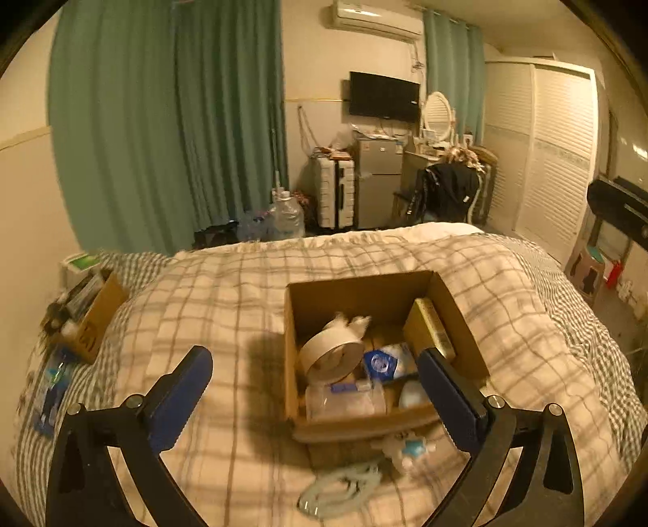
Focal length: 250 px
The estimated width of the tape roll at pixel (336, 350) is 8 cm.
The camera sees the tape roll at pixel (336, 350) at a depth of 30 cm.
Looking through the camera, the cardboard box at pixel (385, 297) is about 36 cm away.
